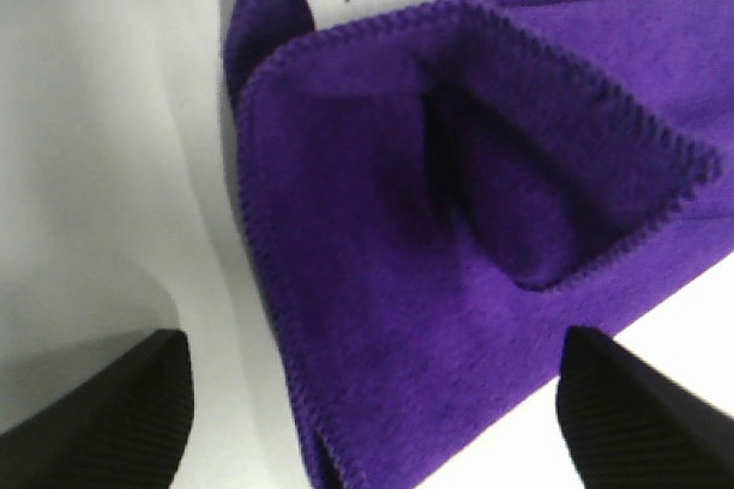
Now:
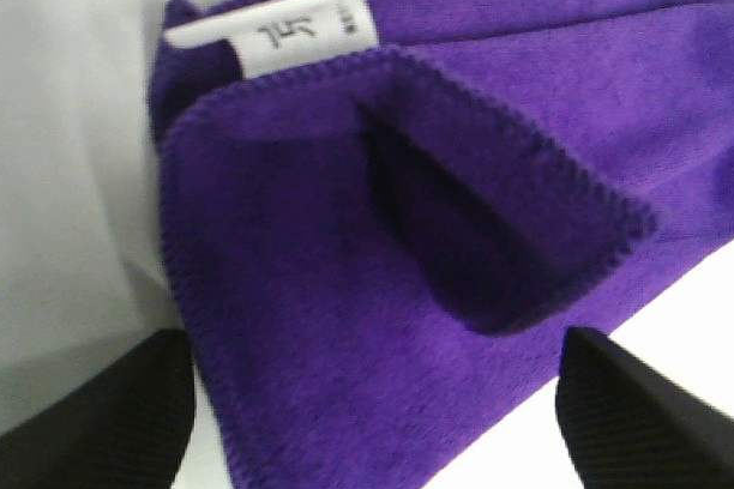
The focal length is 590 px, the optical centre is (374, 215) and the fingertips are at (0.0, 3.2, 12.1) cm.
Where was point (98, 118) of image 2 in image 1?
[178, 70]
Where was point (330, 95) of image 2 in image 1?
[396, 50]
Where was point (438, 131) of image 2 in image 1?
[503, 82]
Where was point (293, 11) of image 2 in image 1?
out of view
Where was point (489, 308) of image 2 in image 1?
[546, 262]
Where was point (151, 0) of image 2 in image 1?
out of view
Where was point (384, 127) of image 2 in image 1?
[447, 84]
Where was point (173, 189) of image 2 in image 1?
[249, 138]
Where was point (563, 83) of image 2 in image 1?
[614, 53]
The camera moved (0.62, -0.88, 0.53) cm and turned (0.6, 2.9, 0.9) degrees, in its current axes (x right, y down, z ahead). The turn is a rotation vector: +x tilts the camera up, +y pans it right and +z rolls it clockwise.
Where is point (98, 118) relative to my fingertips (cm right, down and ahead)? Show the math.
In image 1: (178, 70)
Lens distortion: small
Without the rotation = (178, 70) rotated by (-0.6, -2.9, -0.9) degrees = (143, 77)
Disparity in x = 143 - 98 = 45 px
Pixels from centre = 143 - 374 = -231 px
Depth = (focal length * move right - pixels from centre * move ahead) / disparity = (590 * 0.62 - (-231) * 0.53) / 45 = (365.8 - (-122.43)) / 45 = 488.23 / 45 = 10.8 cm
Right of the camera = (x - centre x) * depth / focal length = (98 - 374) * 10.8 / 590 = -5.1 cm
Down from the camera = (y - centre y) * depth / focal length = (118 - 215) * 10.8 / 590 = -1.8 cm
Offset = (right, down, depth) - fingertips = (-5.1, -1.8, 10.8) - (0.0, 3.2, 12.1) = (-5.1, -5.0, -1.3) cm
Between the fingers? no
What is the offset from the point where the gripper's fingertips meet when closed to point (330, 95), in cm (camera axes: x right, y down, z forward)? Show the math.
In image 1: (396, 50)
Lens distortion: small
Without the rotation = (396, 50) rotated by (-0.6, -2.9, -0.9) degrees = (364, 57)
Disparity in y = 57 - 95 = -38 px
Pixels from centre = 57 - 215 = -158 px
Depth = (focal length * move down - pixels from centre * move ahead) / disparity = (590 * (-0.88) - (-158) * 0.53) / (-38) = (-519.2 - (-83.74)) / (-38) = -435.46 / (-38) = 11.5 cm
Right of the camera = (x - centre x) * depth / focal length = (330 - 374) * 11.5 / 590 = -0.9 cm
Down from the camera = (y - centre y) * depth / focal length = (95 - 215) * 11.5 / 590 = -2.3 cm
Offset = (right, down, depth) - fingertips = (-0.9, -2.3, 11.5) - (0.0, 3.2, 12.1) = (-0.9, -5.5, -0.6) cm
Between the fingers? no
